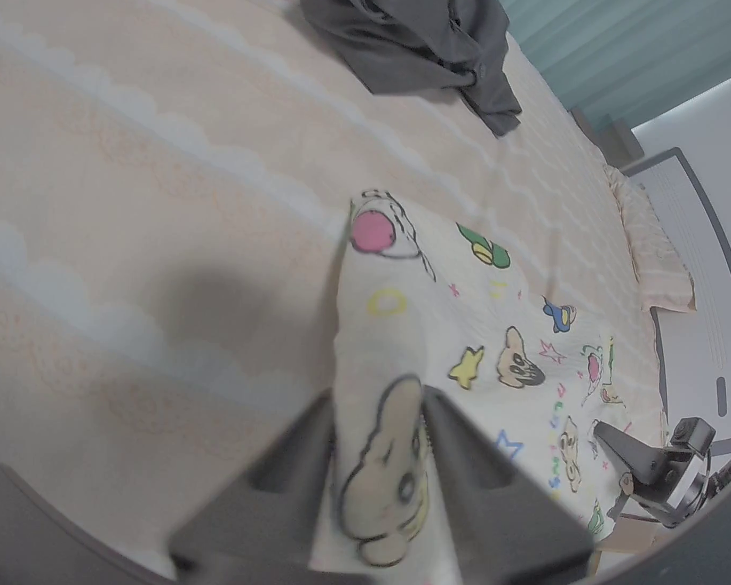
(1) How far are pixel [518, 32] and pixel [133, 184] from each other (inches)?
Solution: 63.0 inches.
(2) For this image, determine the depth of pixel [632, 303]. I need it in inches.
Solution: 22.0 inches.
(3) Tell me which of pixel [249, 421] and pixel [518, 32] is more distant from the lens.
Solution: Pixel [518, 32].
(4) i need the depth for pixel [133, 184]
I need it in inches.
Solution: 3.2 inches.
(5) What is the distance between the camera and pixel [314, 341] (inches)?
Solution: 4.3 inches.
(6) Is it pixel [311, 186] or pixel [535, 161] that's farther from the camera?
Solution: Pixel [535, 161].
